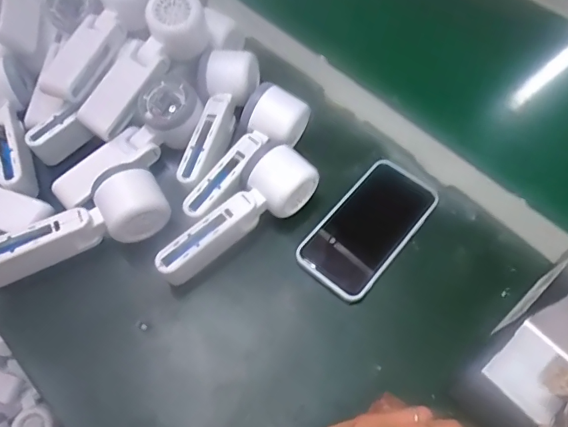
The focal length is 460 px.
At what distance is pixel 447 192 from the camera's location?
45.6 cm

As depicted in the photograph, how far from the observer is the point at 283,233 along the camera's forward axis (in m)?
0.433

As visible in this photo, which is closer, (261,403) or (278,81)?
(261,403)

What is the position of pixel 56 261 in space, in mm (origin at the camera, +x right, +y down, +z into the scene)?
(-200, 42, 404)

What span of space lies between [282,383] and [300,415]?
0.028 m

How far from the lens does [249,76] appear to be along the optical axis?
470 millimetres

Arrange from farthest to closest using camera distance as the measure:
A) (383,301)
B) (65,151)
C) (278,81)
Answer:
(278,81)
(65,151)
(383,301)

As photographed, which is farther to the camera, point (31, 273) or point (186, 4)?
point (186, 4)

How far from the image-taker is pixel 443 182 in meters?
0.462

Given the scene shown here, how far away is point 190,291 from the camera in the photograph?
1.352 ft

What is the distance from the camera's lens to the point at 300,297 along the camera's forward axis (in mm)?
408

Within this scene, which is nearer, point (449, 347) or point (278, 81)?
point (449, 347)

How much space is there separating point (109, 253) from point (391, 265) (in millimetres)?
258

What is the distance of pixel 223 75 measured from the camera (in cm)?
46.4

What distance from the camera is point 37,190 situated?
1.460 ft

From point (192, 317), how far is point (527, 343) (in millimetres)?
262

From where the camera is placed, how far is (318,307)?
1.325 feet

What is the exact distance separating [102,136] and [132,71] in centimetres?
6.8

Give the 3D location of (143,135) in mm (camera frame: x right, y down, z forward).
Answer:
(-136, -76, 446)

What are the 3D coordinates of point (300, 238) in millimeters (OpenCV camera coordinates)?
(15, 23, 429)

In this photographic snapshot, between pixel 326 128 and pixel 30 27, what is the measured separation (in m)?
0.343

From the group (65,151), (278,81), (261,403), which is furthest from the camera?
(278,81)

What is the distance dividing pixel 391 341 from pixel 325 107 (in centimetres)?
25.5
